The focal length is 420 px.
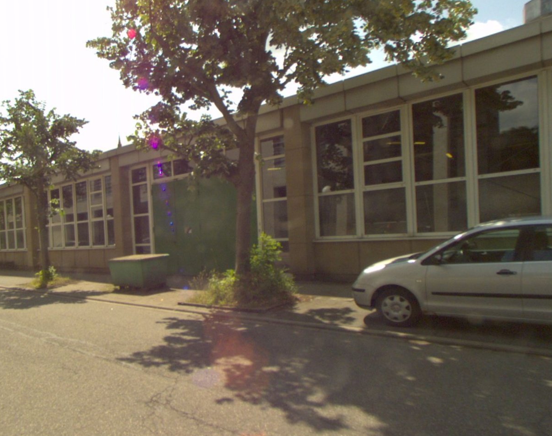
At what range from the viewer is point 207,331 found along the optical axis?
682cm

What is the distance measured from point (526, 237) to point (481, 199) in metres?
4.30

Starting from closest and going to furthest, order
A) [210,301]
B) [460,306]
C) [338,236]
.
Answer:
[460,306], [210,301], [338,236]

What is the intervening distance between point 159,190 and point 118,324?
26.4 ft

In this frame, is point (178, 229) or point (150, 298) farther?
point (178, 229)

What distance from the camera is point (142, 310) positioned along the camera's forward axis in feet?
28.9

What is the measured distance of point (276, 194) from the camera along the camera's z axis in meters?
28.1

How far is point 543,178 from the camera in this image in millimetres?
9345

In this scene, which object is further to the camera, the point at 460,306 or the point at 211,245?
the point at 211,245

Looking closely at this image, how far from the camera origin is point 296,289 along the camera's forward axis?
35.0 feet

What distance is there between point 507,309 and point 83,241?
18878 millimetres

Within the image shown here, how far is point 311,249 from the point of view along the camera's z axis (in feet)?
37.7

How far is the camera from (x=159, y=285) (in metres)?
11.3

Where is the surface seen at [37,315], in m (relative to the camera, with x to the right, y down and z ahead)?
(-5.31, 2.15, 8.28)

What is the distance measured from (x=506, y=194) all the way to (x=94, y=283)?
11855 millimetres

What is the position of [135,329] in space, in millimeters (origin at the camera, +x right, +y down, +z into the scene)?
(-2596, 2019, 7138)

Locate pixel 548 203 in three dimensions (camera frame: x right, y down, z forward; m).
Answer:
(4.82, -0.21, 9.29)

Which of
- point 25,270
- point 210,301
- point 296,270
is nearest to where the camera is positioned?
point 210,301

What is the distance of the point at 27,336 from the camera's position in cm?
638

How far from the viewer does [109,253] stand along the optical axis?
16.3m

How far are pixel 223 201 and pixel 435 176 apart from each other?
13679mm

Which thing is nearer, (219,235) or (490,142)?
(219,235)

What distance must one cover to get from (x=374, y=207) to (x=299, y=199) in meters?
1.79
